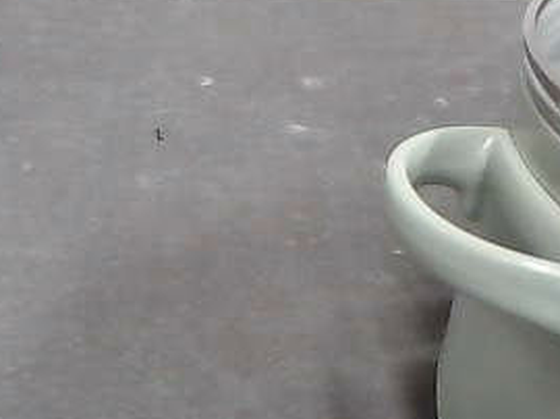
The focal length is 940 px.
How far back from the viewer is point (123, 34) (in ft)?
2.111

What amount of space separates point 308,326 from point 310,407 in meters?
0.047

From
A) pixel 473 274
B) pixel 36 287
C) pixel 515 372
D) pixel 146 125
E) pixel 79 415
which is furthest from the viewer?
pixel 146 125

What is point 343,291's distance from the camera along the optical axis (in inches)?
15.17

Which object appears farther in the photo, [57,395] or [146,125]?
[146,125]

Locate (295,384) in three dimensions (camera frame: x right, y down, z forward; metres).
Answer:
(0.006, 0.062, 0.331)

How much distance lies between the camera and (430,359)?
1.142 feet

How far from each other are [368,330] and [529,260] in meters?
0.187

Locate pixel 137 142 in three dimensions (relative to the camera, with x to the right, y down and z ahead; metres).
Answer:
(-0.075, -0.035, 0.499)

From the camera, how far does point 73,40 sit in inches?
24.78

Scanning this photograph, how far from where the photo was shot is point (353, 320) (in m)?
0.368

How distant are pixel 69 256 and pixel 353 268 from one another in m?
0.121

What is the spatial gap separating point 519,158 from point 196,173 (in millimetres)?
267

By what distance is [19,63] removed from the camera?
586mm

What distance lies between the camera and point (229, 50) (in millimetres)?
630

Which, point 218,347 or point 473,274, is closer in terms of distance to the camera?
point 473,274

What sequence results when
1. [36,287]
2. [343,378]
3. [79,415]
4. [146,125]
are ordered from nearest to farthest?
[79,415]
[343,378]
[36,287]
[146,125]

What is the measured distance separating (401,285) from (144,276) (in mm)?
107

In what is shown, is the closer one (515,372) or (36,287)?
(515,372)

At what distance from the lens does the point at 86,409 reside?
0.313 metres

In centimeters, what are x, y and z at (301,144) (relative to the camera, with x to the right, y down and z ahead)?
(1.2, -3.5, 50.8)

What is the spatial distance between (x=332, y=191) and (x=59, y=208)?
130 mm

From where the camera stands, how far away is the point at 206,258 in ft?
1.319
